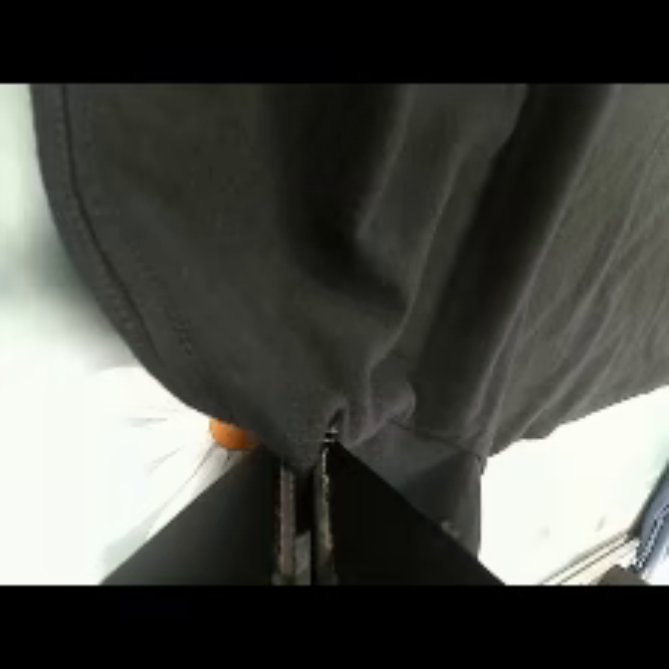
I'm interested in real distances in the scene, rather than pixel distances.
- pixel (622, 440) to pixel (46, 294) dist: 480 mm
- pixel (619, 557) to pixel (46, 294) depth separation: 544 mm
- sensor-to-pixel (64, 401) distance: 171 mm
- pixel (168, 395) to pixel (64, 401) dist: 30 mm
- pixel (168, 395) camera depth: 193 mm
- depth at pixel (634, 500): 650 mm
